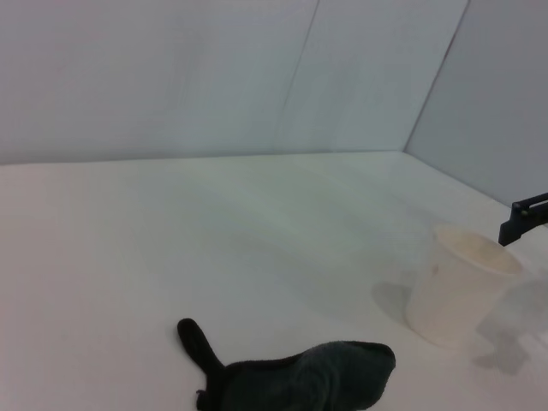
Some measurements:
- paper cup (x, y): (458, 287)
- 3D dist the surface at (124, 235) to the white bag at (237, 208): not in frame
- distance the surface at (157, 226) to the surface at (497, 172): 26.0 inches
